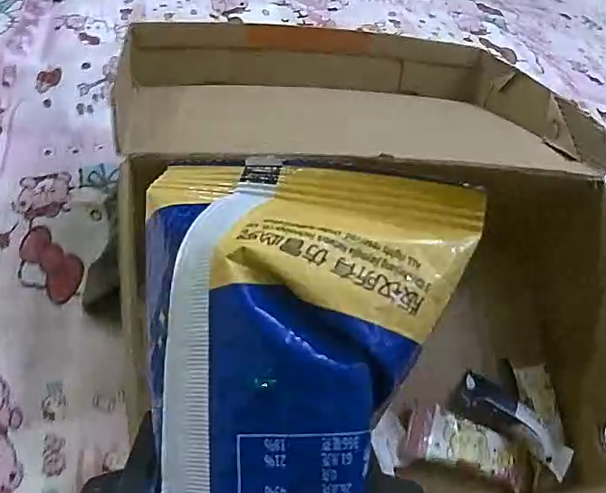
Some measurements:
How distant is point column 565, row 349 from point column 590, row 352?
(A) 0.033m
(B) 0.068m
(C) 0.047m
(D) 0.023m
D
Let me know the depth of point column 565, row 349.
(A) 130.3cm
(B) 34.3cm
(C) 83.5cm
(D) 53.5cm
B
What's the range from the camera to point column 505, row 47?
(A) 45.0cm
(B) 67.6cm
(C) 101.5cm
B
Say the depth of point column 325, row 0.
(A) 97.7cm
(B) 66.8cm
B
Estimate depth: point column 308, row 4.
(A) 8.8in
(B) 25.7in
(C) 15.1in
B
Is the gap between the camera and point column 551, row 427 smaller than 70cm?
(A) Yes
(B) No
A
